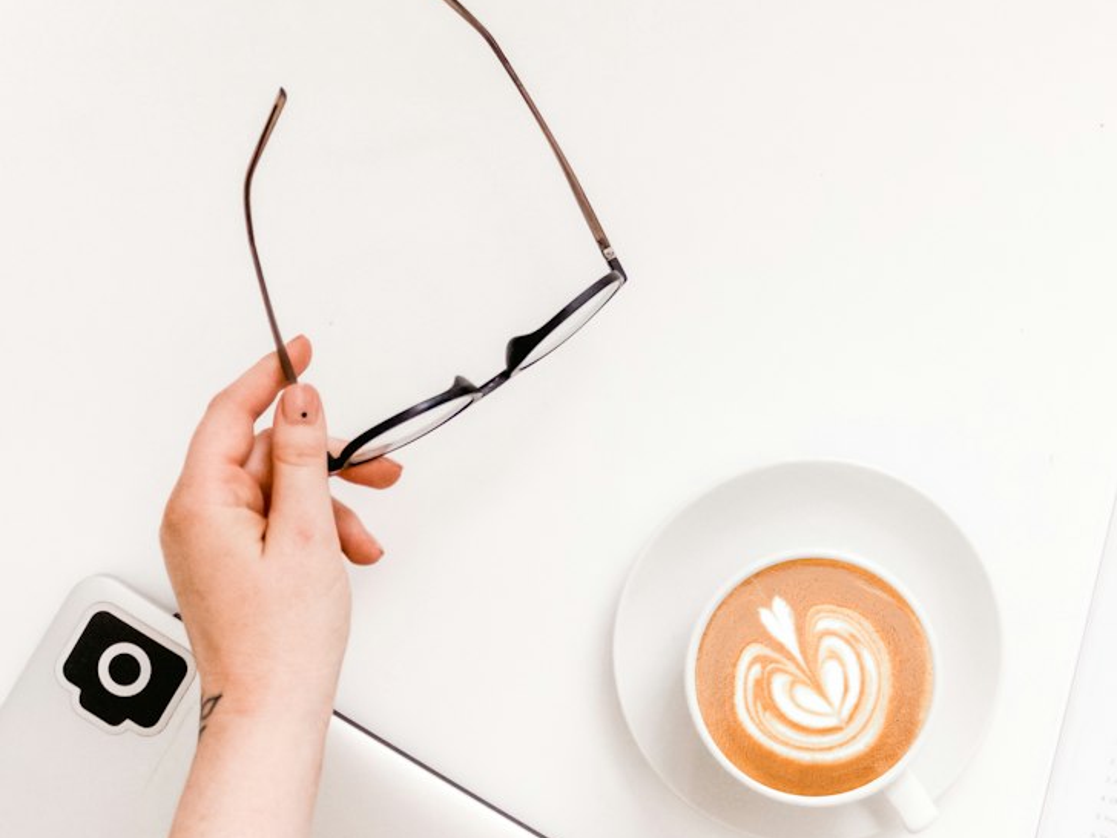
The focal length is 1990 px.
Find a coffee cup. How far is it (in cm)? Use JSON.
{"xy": [815, 683], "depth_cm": 73.0}
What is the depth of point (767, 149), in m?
0.800
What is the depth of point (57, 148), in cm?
79.2
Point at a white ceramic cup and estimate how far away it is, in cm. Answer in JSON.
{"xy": [890, 777], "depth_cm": 71.3}
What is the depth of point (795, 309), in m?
0.790
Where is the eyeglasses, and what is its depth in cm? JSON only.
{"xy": [516, 347], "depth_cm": 73.9}
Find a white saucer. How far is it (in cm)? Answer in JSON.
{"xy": [789, 531], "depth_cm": 76.9}
